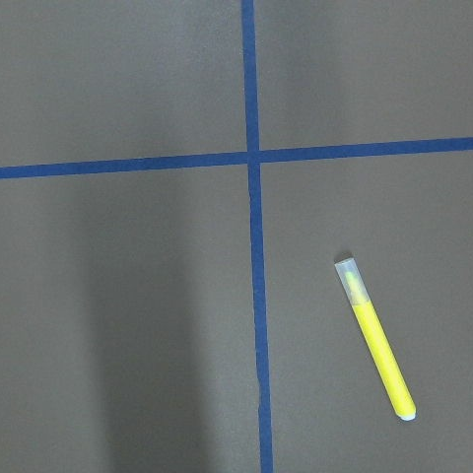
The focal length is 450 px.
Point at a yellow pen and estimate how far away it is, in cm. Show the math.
Location: (361, 303)
Edge pixels: (343, 260), (409, 420)
Apparent size = sqrt((409 - 343)^2 + (420 - 260)^2) = 173 px
True size: about 13.6 cm
Depth = focal length * true size / apparent size = 450 * 13.6 / 173 = 35.4 cm
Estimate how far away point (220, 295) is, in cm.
37.8
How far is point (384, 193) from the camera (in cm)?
36.3
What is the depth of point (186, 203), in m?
0.378
